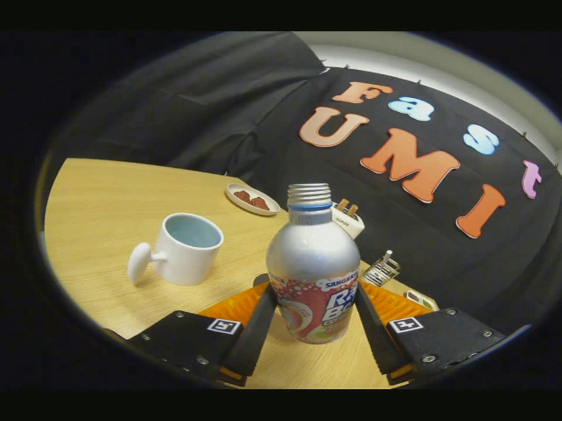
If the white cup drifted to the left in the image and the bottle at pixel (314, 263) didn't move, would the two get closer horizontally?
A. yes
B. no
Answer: B.
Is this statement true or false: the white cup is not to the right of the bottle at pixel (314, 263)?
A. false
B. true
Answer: B.
